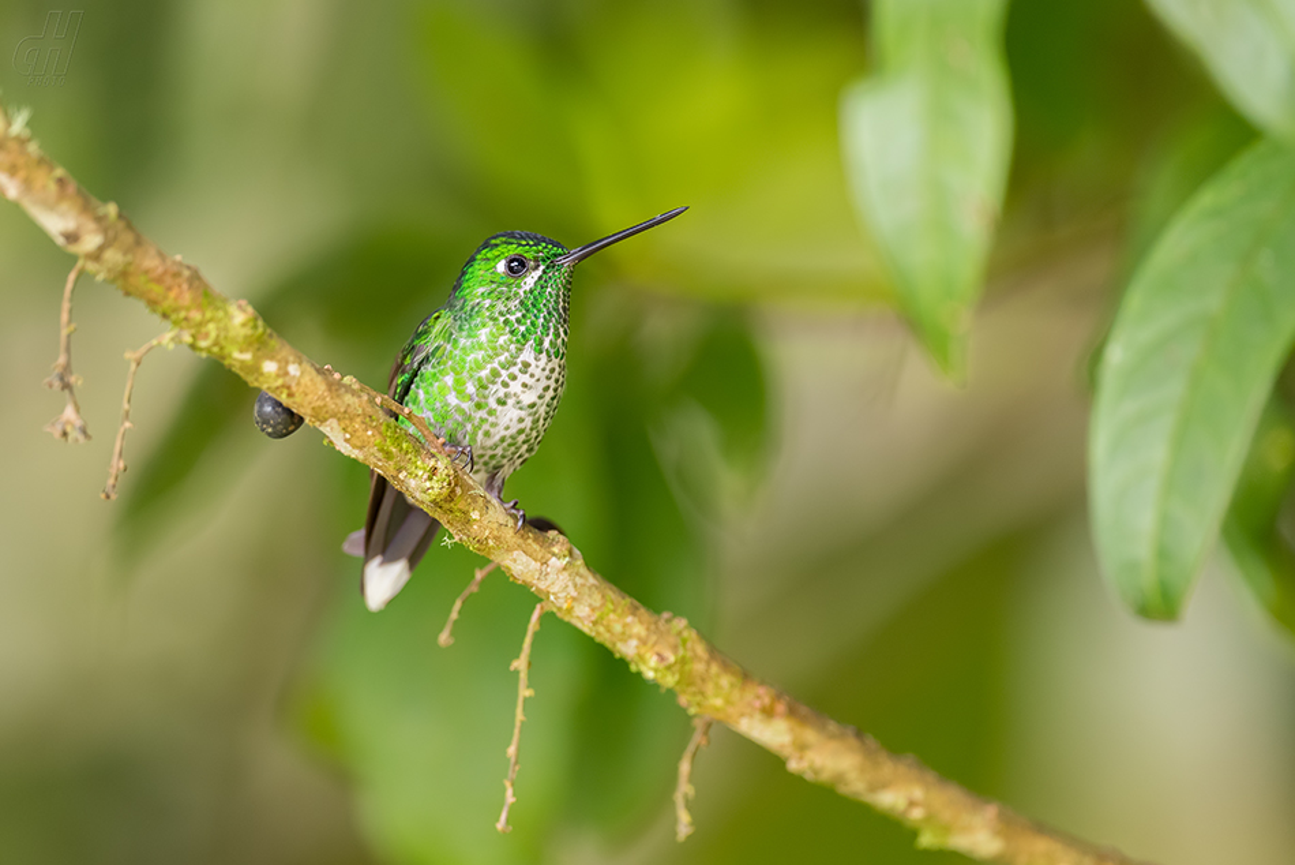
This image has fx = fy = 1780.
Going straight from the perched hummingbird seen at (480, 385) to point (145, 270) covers 60 millimeters.
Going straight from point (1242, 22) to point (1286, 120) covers 20 millimeters.
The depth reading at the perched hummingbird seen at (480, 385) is 257 millimeters.
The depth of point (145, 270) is 211 millimeters.
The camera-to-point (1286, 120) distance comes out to 313 millimeters.
